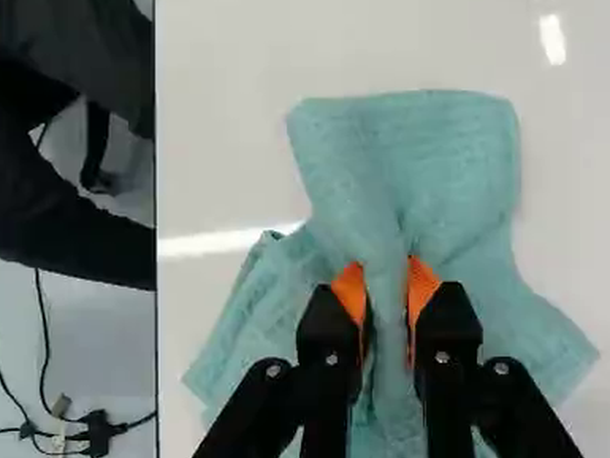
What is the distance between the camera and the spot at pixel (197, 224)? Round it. Depth: 10 inches.
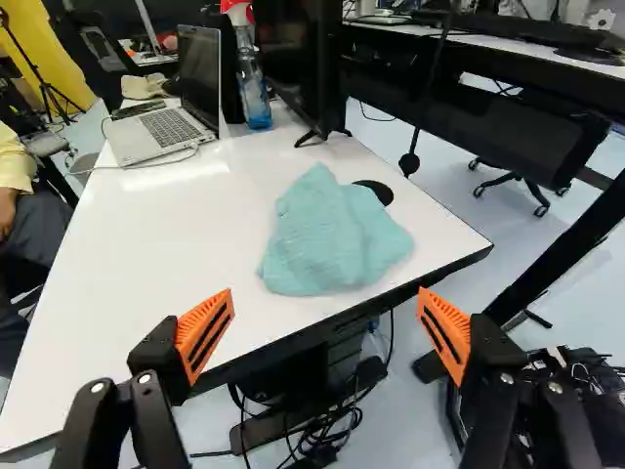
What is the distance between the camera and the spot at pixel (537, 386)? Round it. Depth: 4 inches.
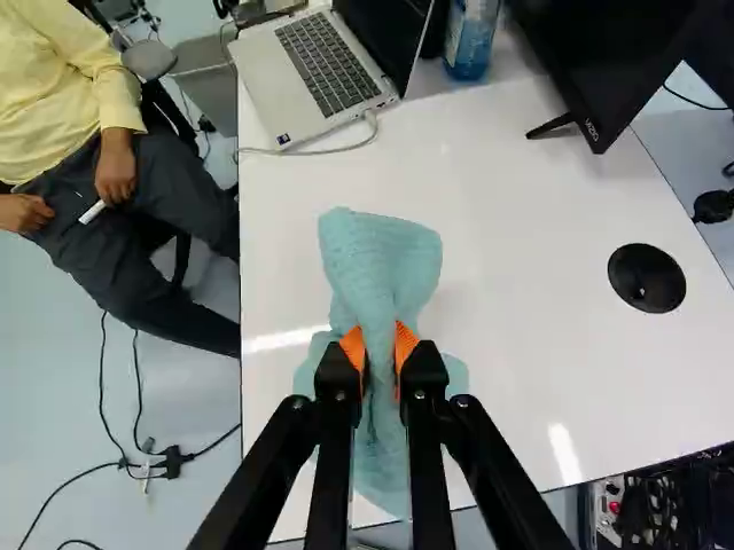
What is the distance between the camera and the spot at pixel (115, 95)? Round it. Depth: 28 inches.
